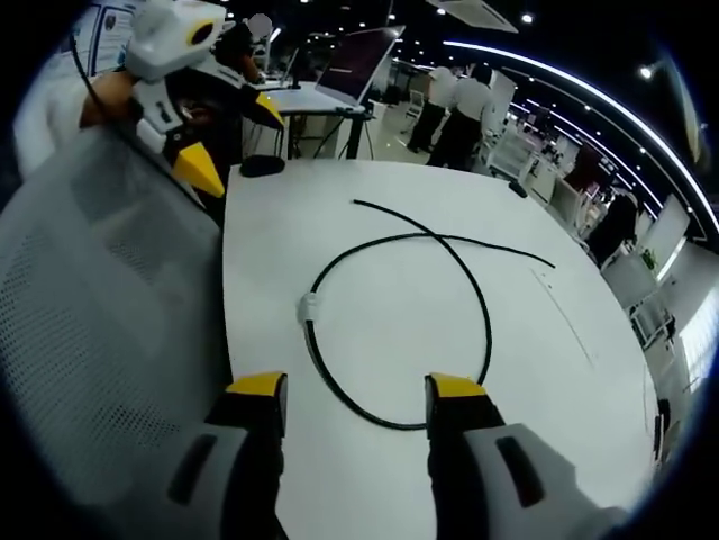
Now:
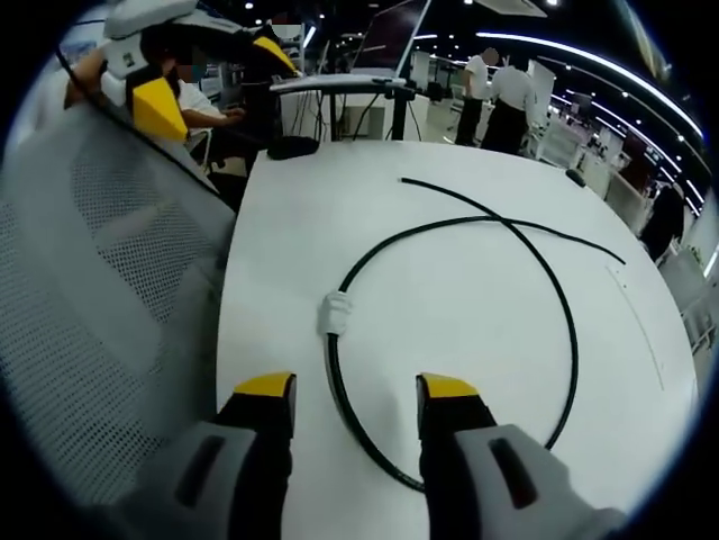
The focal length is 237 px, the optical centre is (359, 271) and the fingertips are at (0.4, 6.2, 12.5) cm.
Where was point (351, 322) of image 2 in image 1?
[322, 312]
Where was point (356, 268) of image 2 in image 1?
[323, 273]
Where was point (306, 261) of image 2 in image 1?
[284, 269]
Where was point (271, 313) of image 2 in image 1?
[262, 307]
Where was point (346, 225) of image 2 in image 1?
[309, 240]
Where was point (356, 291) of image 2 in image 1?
[323, 291]
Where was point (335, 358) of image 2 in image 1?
[313, 337]
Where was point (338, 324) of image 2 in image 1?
[314, 315]
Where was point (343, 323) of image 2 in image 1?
[317, 313]
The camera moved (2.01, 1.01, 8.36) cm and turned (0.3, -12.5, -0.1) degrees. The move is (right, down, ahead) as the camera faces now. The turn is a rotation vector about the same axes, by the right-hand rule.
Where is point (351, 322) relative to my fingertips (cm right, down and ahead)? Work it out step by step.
Match in image 1: (322, 312)
Lens distortion: too large to triangulate
Depth by eye ~ 17.9 cm
Right of the camera = (x - centre x) * depth / focal length = (351 - 359) * 17.9 / 237 = -0.6 cm
Down from the camera = (y - centre y) * depth / focal length = (322 - 271) * 17.9 / 237 = 3.9 cm
From the fingertips = (right, down, depth) - fingertips = (-0.6, 3.9, 17.9) - (0.4, 6.2, 12.5) = (-1.0, -2.3, 5.4) cm
Would the fingertips close on that exact spot? no
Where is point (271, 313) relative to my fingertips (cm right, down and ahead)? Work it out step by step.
Match in image 1: (262, 307)
Lens distortion: small
Corrected for the turn = (262, 307) rotated by (-0.3, 12.5, 0.1) degrees = (318, 306)
Shift in x = 318 - 271 = 47 px
Pixels from centre = 318 - 359 = -41 px
Depth = (focal length * move right - pixels from centre * move ahead) / shift = (237 * 2.01 - (-41) * 8.36) / 47 = (476.37 - (-342.76)) / 47 = 819.13 / 47 = 17.4 cm
Right of the camera ~ -6.9 cm
Down from the camera ~ 3.3 cm
From the fingertips = (right, down, depth) - fingertips = (-6.9, 3.3, 17.4) - (0.4, 6.2, 12.5) = (-7.3, -2.9, 4.9) cm
Would the fingertips close on that exact spot? no
